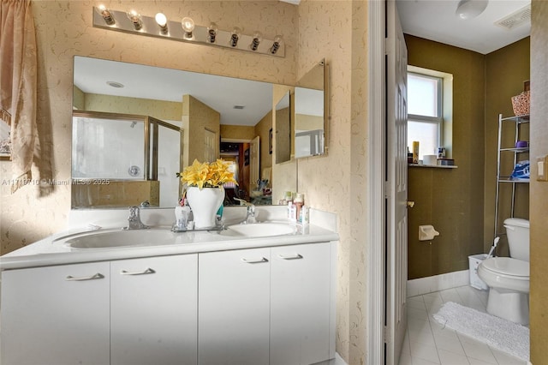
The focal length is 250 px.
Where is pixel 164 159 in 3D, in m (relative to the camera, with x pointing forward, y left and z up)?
(1.68, 0.73, 0.15)

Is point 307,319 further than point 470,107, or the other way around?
point 470,107

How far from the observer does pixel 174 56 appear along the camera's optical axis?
174cm

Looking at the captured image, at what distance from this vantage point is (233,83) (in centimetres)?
188

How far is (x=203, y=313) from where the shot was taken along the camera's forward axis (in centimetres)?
122

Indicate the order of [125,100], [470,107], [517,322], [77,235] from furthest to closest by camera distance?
[470,107] > [517,322] > [125,100] > [77,235]

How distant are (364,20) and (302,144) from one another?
83cm

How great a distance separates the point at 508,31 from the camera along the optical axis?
7.52 feet

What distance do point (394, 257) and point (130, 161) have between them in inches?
66.4

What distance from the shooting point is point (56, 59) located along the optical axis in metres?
1.50

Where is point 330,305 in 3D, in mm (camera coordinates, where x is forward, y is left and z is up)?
(1458, -325, -712)

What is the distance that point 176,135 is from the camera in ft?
5.59

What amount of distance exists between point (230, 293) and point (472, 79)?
10.3ft

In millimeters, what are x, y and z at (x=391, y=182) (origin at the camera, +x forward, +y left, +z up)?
(1354, -634, -2)

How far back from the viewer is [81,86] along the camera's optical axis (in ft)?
5.06

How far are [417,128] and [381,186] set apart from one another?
1673mm

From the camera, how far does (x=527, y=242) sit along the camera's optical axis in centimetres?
213

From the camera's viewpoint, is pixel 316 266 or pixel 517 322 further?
pixel 517 322

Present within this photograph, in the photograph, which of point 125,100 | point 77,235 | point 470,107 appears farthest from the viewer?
point 470,107

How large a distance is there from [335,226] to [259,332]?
70 centimetres

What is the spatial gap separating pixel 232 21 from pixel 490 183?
9.80 ft

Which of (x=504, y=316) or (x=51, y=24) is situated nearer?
(x=51, y=24)

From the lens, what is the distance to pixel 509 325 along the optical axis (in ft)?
6.22
